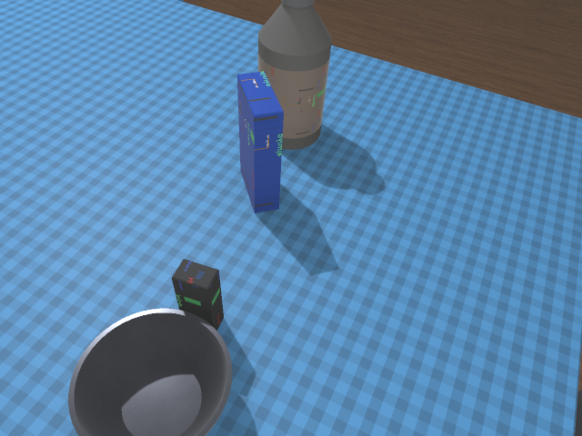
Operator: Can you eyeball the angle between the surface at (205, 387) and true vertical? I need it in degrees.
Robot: ~35°.
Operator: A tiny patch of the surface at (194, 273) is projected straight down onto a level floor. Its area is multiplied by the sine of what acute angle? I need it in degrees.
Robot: ~90°.
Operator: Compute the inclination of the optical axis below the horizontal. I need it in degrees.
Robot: ~48°.
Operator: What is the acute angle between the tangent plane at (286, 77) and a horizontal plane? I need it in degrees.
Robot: ~90°.
